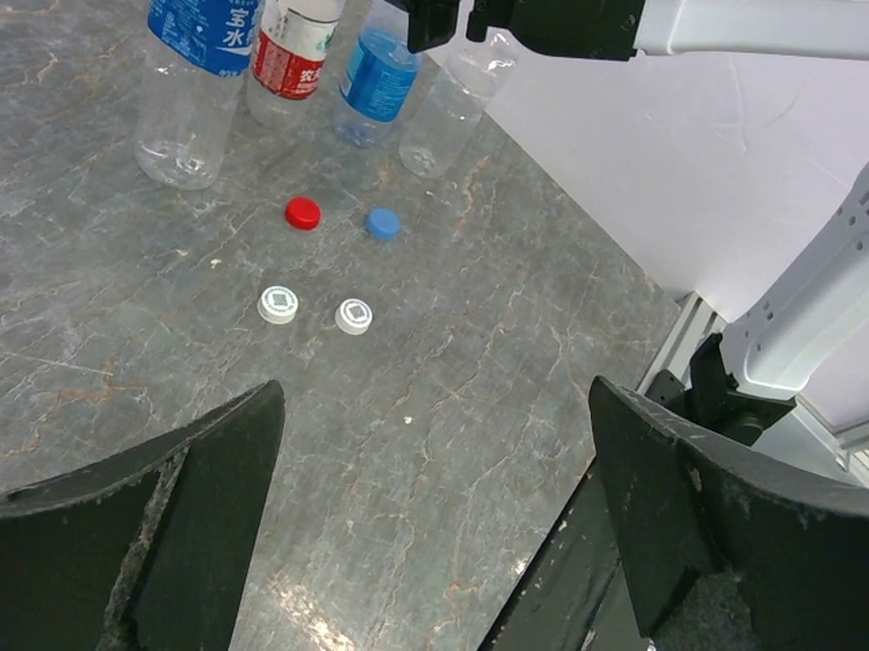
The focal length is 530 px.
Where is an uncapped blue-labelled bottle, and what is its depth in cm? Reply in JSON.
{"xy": [188, 103], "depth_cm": 39.2}
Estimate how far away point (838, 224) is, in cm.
35.3
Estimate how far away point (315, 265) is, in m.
0.480
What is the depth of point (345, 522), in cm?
37.2
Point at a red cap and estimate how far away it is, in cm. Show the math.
Location: (303, 213)
Opposite edges: (284, 213), (321, 213)
Apparent size = 321 - 284 = 37 px
Real size ≈ 3.3 cm
Depth = focal length × real size / apparent size = 530 × 3.3 / 37 = 47.3 cm
